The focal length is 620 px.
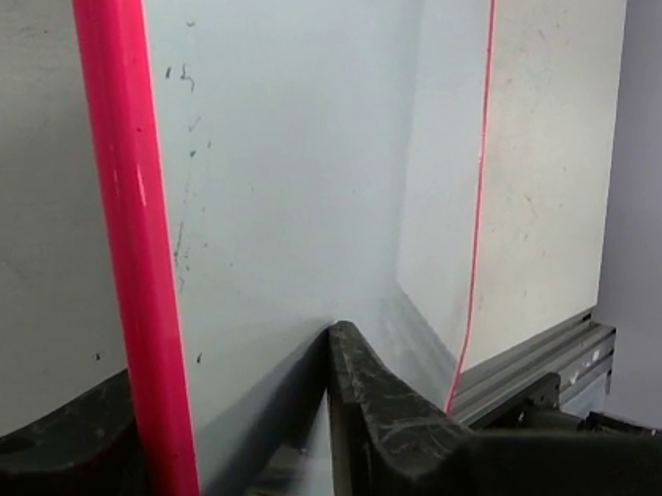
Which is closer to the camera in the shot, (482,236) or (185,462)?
(185,462)

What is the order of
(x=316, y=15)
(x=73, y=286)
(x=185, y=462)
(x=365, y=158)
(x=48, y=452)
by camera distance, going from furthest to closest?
(x=73, y=286) > (x=365, y=158) > (x=316, y=15) > (x=185, y=462) > (x=48, y=452)

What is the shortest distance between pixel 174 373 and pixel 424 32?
16.1cm

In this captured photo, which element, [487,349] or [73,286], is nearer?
[73,286]

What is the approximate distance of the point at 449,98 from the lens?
246 mm

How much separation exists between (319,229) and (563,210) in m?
0.566

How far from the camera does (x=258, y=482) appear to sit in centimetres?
12.1

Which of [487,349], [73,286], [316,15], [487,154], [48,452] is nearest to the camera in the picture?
[48,452]

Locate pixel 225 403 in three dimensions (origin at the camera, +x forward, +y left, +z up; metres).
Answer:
(0.105, 0.018, -0.027)

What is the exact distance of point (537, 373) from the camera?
646mm

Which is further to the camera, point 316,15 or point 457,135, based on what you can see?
point 457,135

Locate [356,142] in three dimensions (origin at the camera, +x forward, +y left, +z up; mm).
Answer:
(159, -6, 27)

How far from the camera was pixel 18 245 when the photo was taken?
22.9 centimetres

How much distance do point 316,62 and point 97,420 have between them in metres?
0.087

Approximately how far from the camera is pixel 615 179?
0.804 m

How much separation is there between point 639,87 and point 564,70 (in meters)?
0.220

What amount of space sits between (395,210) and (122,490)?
0.440 feet

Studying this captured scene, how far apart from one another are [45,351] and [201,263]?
17.9cm

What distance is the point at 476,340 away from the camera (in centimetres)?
53.9

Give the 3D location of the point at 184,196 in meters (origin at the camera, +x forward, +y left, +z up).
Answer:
(0.091, 0.022, 0.008)

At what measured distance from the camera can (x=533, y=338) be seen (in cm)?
64.2

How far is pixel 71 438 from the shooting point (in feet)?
0.247

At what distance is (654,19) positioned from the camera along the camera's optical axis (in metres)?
0.755
